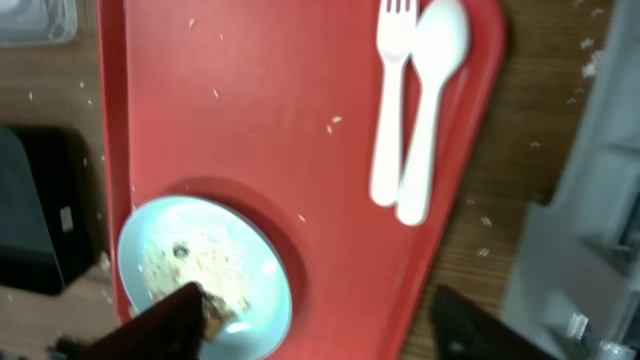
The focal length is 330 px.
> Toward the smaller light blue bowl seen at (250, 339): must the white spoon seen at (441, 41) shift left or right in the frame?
left
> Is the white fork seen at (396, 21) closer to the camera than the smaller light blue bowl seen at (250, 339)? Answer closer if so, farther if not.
closer
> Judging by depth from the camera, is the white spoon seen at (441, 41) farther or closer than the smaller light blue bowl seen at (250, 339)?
closer
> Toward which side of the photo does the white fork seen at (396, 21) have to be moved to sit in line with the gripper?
left
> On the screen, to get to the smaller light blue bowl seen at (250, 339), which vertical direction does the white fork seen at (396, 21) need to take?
down
